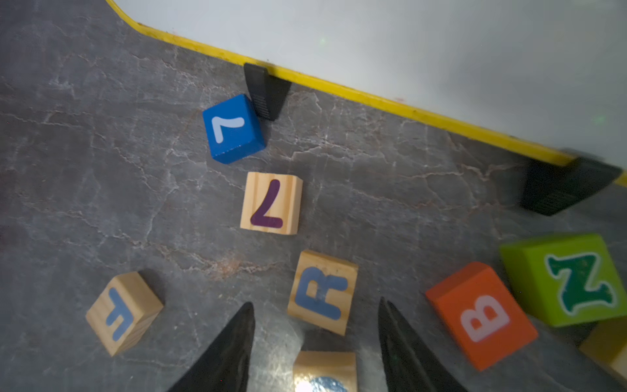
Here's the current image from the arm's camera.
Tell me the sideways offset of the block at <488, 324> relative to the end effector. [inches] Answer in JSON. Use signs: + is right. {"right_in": 2.9}
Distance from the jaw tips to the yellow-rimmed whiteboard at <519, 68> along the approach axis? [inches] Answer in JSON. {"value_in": 1.1}
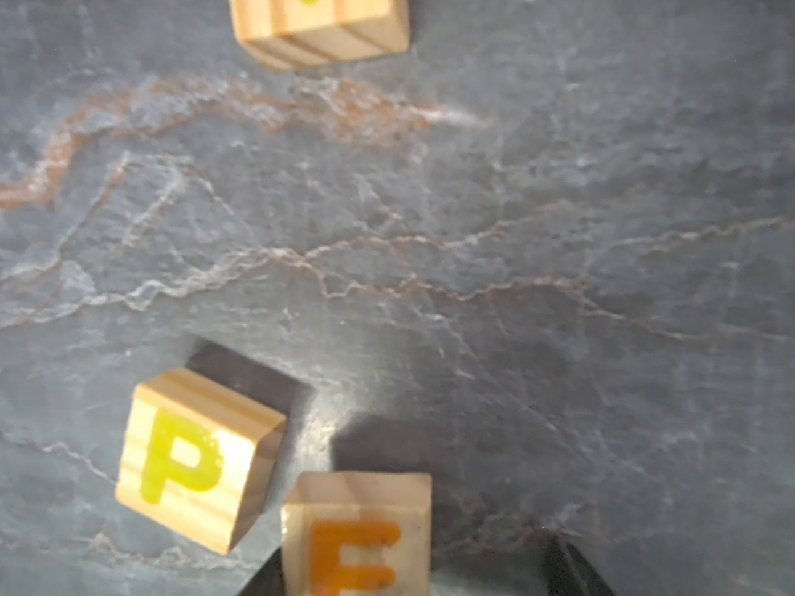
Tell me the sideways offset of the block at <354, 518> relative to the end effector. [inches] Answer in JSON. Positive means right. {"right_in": -0.5}
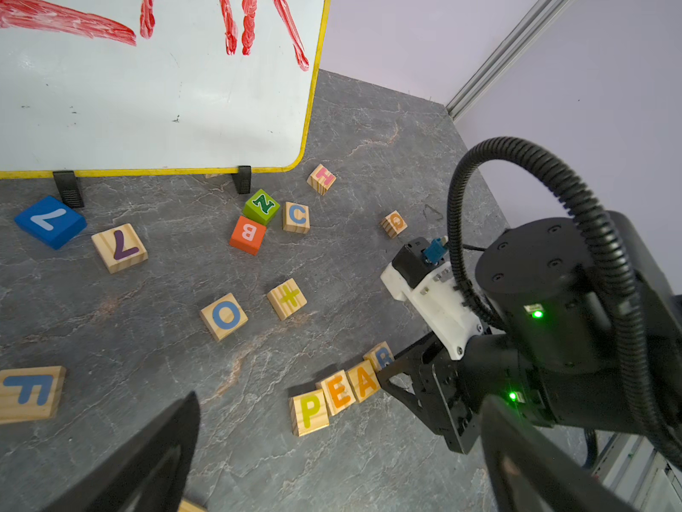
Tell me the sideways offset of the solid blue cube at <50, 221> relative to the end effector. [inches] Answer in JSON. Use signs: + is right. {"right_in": -8.9}
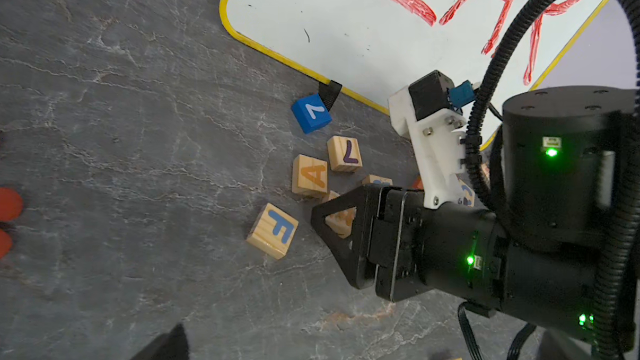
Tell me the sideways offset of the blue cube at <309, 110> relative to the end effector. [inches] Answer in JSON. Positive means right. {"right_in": -1.6}
